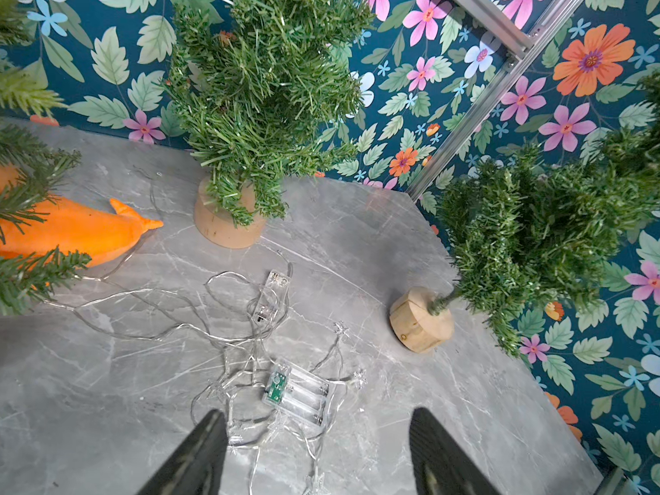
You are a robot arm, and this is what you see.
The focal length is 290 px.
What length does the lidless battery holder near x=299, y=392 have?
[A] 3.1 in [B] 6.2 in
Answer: A
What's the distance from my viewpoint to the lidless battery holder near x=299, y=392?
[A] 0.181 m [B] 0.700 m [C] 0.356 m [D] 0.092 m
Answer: C
